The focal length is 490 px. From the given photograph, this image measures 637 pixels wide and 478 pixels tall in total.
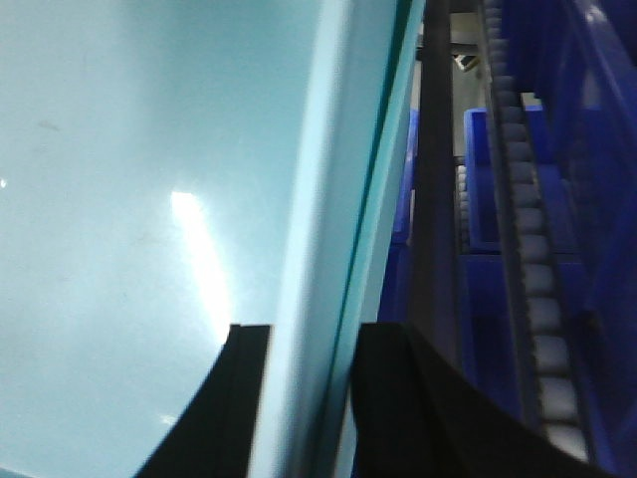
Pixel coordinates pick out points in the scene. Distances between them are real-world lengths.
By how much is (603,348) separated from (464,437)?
0.346m

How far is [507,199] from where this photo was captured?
50.8 cm

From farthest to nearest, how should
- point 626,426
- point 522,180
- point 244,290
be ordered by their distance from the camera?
point 522,180 > point 626,426 > point 244,290

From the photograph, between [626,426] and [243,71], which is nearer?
[243,71]

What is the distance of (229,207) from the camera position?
0.196 m

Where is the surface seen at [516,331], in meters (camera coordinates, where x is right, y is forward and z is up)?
(0.166, 0.412, -0.090)

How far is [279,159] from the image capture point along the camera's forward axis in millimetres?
199

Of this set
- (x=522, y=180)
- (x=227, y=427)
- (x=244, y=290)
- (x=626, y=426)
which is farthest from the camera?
(x=522, y=180)

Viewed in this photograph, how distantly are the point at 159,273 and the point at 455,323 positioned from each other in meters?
0.249

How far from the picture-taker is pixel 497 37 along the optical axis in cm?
67.3

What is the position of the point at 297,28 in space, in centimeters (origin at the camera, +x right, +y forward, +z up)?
(-0.9, 21.0, 8.3)

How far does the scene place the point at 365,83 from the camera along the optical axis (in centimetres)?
10.9

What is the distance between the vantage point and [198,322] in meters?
0.192

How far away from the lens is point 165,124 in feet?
0.662

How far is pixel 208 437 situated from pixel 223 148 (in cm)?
14.1

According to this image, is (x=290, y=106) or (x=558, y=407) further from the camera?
(x=558, y=407)

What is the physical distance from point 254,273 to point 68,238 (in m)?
0.084

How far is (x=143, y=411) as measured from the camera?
0.638ft

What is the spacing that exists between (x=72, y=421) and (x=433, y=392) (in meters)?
0.177

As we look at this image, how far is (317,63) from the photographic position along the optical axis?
0.092 meters

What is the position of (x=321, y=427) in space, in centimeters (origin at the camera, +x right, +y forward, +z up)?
(0.1, 10.2, -4.3)

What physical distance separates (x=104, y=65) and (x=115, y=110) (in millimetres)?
21

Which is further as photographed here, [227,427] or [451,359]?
[451,359]
